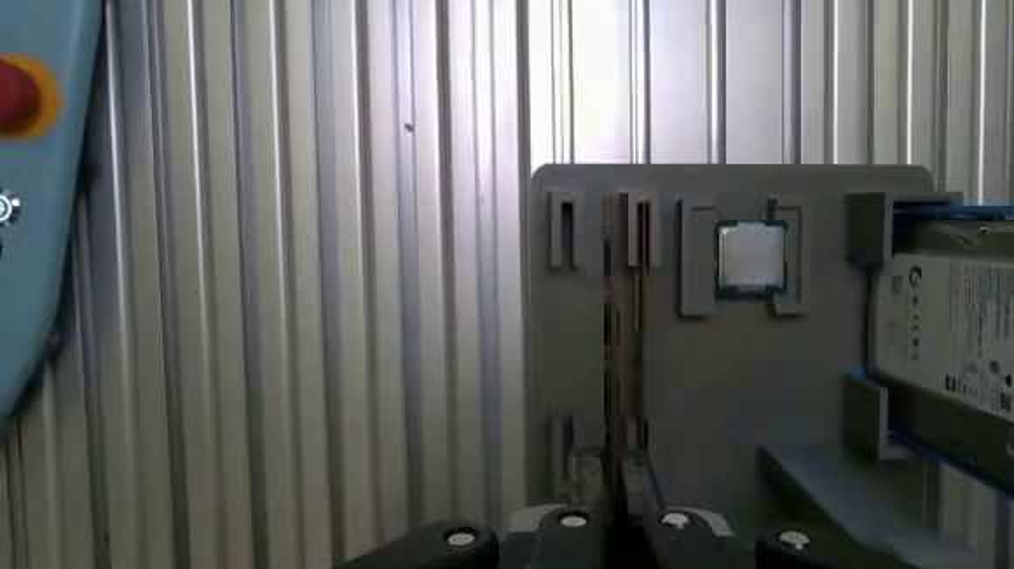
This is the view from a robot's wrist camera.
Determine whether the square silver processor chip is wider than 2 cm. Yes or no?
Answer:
yes
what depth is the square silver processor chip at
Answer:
The depth is 33.4 cm.
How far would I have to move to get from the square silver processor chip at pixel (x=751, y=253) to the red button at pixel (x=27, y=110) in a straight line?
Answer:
My estimate is 33.0 cm.
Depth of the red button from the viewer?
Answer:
Roughly 29.3 cm from the viewpoint.
